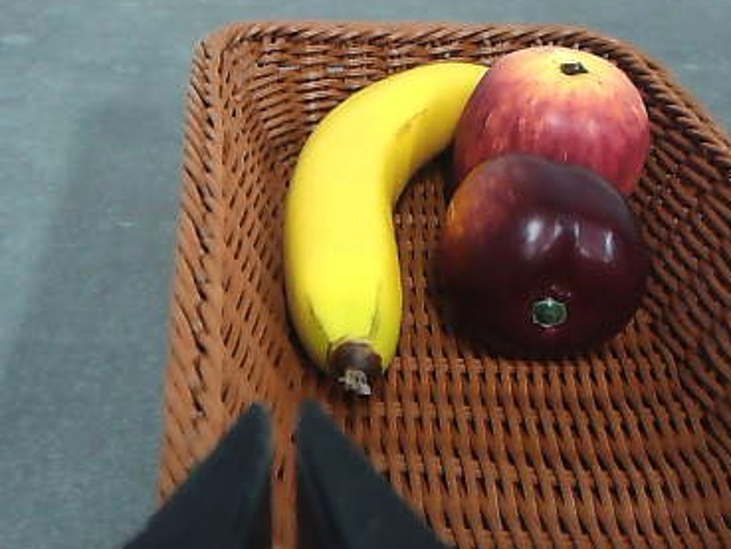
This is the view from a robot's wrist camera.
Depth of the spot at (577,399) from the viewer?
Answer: 298 mm
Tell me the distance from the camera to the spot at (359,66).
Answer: 401 mm
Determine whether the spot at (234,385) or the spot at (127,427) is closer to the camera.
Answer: the spot at (234,385)
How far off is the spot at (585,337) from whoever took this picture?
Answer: 292 mm
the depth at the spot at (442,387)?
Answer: 295 mm
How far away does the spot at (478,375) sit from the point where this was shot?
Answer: 302 mm
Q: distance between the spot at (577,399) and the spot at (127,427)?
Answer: 142 mm
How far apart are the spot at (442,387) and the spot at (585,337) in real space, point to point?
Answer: 47 mm
